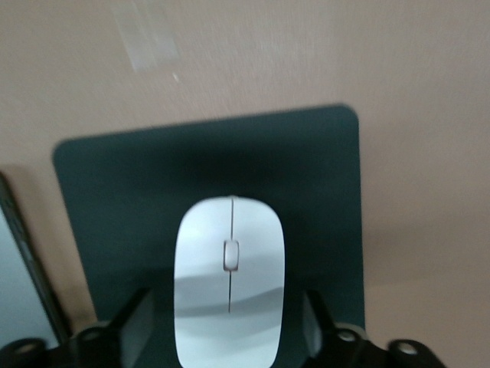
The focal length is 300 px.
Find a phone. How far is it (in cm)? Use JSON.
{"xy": [31, 312], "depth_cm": 16.1}
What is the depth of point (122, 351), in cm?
11.6
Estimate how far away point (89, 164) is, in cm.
15.5
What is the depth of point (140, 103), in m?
0.151
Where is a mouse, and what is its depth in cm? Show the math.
Position in the image: (228, 266)
Endpoints: (174, 282), (283, 282)
Size in pixels = 283 − 174 = 109 px
Physical size ≈ 5.8 cm
Depth = focal length × physical size / size in pixels = 300 × 5.8 / 109 = 16.0 cm
